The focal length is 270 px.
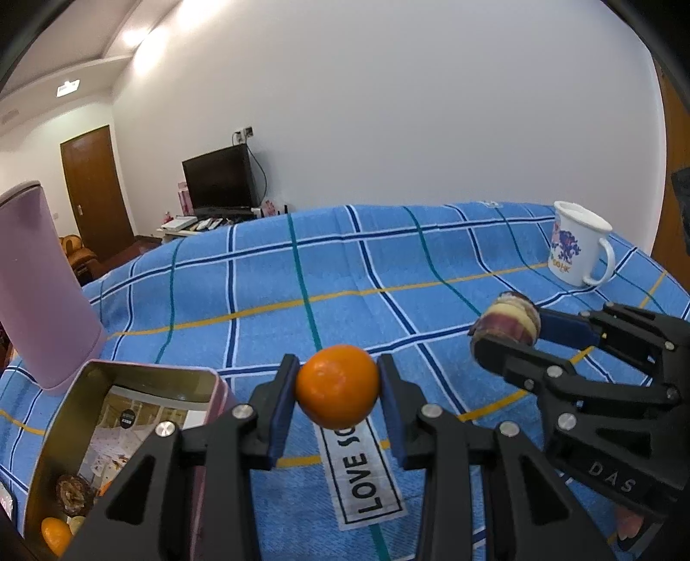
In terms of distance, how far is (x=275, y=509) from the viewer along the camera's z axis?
108mm

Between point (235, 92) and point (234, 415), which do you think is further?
point (235, 92)

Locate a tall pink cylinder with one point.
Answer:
(41,289)

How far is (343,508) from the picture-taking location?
0.109 metres

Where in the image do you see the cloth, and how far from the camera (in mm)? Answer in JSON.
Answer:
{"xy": [268, 276], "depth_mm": 281}

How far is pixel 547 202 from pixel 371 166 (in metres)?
0.921

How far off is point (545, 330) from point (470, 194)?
121.1 centimetres

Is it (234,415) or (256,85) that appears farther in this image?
(256,85)

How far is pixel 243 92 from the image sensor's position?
128.9 centimetres

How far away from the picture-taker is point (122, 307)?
265 mm

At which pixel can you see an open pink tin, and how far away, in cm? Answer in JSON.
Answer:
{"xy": [142, 371], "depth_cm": 14.7}

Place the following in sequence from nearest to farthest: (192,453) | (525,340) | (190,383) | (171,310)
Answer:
1. (192,453)
2. (525,340)
3. (190,383)
4. (171,310)

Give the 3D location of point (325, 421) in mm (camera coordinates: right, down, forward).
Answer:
(-5, 49, 94)

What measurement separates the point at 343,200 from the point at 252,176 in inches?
27.38

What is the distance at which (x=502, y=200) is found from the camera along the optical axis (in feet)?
3.345

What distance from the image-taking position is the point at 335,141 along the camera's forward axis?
49.42 inches

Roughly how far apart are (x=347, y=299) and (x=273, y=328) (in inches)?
3.09

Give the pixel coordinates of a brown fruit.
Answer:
(74,495)

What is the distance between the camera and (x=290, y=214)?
0.326 m

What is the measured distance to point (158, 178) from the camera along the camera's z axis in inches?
86.20

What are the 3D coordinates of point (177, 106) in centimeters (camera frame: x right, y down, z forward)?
(-143.2, -167.7, 156.7)
